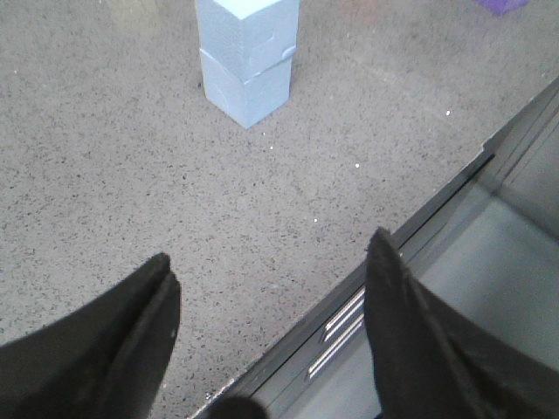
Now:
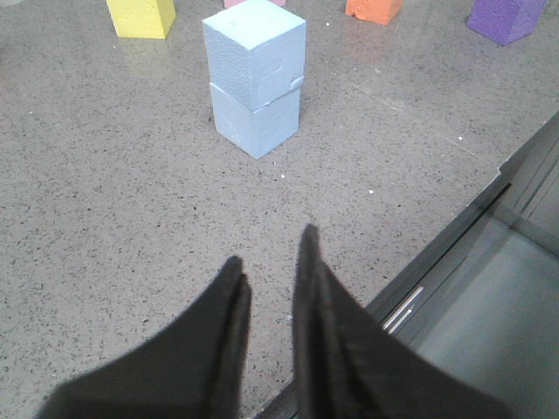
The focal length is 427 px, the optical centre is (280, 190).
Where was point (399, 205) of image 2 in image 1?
[384, 180]
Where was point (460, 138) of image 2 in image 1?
[448, 113]
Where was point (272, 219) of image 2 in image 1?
[260, 191]
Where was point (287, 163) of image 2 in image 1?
[276, 134]
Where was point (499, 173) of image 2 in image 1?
[482, 149]
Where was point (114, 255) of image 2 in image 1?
[105, 222]
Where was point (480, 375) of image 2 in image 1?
hidden
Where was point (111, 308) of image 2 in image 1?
[102, 274]
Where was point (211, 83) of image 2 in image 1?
[202, 49]
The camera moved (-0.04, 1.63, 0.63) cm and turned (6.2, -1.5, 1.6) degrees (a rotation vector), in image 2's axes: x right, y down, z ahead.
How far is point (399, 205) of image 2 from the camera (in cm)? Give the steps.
Match in image 1: (384, 180)
Lens distortion: small
Without the rotation = (384, 180) rotated by (-6.2, 1.5, -1.6) degrees = (397, 223)
Disparity in y = 223 - 205 = 18 px
Pixels from centre = 223 - 190 = 33 px
Depth = (focal length * move down - pixels from centre * move ahead) / disparity = (427 * 1.63 - 33 * 0.63) / 18 = (696.01 - 20.79) / 18 = 675.22 / 18 = 37.5 cm
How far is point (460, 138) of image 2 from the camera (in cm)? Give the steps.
Match in image 1: (448, 113)
Lens distortion: small
Without the rotation = (448, 113) rotated by (-6.2, 1.5, -1.6) degrees = (457, 155)
Disparity in y = 155 - 138 = 17 px
Pixels from centre = 155 - 190 = -35 px
Depth = (focal length * move down - pixels from centre * move ahead) / disparity = (427 * 1.63 - (-35) * 0.63) / 17 = (696.01 - (-22.05)) / 17 = 718.06 / 17 = 42.2 cm
